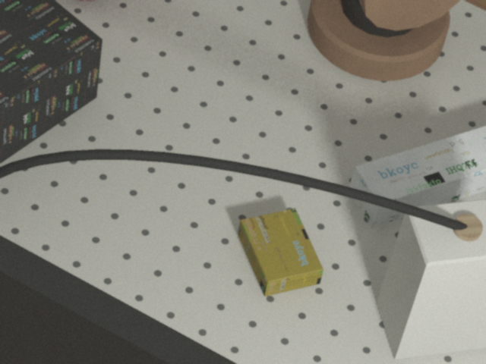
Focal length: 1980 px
(1) Estimate the distance that separates the surface at x=411, y=55 and the surface at x=464, y=224.
A. 0.3 meters
B. 0.2 meters
Solution: A.
(2) Let me know whether the surface at x=464, y=224 is farther from the camera than 3 meters.
A. Yes
B. No
Solution: B.
(3) Tell me the distance from the viewpoint to the box near x=280, y=252.
A. 1.7 meters
B. 2.4 meters
Solution: A.
(4) What's the depth of the surface at x=411, y=184 in this frame?
A. 3.7 meters
B. 0.4 meters
C. 1.8 meters
D. 0.8 meters
Solution: C.
